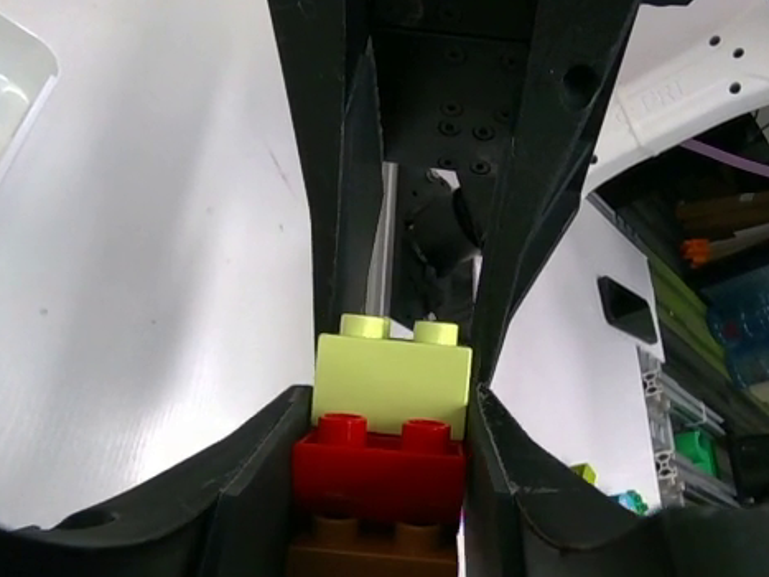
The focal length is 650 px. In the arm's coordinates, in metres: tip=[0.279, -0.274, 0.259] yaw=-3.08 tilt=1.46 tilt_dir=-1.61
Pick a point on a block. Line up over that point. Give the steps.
Block: pixel (379, 378)
Where the gripper would land: (377, 403)
Offset right in the image ≈ -0.010 m
Offset up in the image ≈ -0.002 m
Image right, in the arm's axes = (cos(yaw), sin(yaw)) = (cos(-3.08), sin(-3.08)) = (-0.998, -0.062)
Image up, in the arm's axes = (-sin(yaw), cos(yaw)) = (0.062, -0.998)
Move = offset right × image right + offset up × image up = -0.010 × (-0.998, -0.062) + (-0.002) × (0.062, -0.998) = (0.010, 0.003) m
New position = tip + move = (0.279, -0.274) + (0.010, 0.003) = (0.289, -0.271) m
Distance to move = √(0.010² + 0.003²) = 0.010 m
Already lined up (within 0.02 m)? 0.010 < 0.02, so yes
